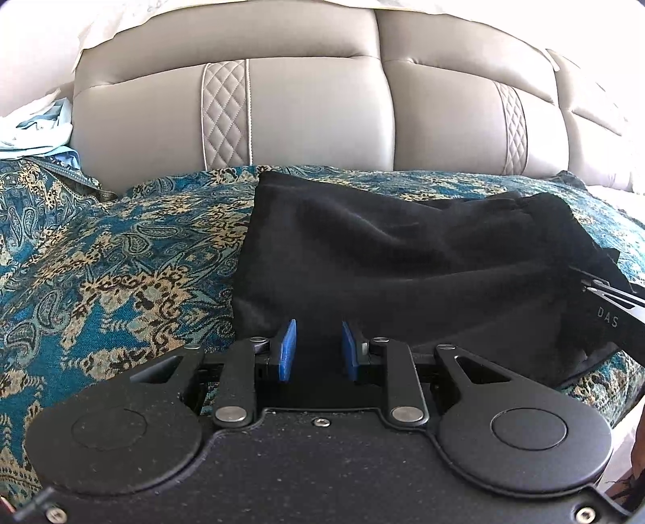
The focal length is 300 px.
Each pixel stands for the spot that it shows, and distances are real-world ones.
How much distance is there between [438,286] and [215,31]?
60.6 centimetres

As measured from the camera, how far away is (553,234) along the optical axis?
0.20 m

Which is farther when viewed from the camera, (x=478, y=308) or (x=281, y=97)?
(x=281, y=97)

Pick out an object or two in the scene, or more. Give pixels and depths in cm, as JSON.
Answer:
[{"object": "patterned bedspread", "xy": [100, 263], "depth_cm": 24.4}]

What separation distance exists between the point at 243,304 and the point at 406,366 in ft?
0.40

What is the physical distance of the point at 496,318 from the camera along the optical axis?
0.17 metres

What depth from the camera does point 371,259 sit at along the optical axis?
21.0 cm

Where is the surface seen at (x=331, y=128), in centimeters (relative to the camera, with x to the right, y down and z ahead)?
(1.7, -23.4, 53.1)

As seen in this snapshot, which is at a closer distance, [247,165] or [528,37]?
[247,165]

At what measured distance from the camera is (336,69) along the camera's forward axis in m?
0.52

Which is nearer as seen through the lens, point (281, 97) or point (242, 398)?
point (242, 398)

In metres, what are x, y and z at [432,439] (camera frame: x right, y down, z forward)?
(0.023, 0.039, 0.051)

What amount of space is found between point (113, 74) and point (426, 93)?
680 mm

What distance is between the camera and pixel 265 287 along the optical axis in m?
0.18

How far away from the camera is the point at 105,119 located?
0.44 meters

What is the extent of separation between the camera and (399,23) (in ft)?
1.76

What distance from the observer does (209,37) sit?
452mm

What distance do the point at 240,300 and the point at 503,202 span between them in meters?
0.25
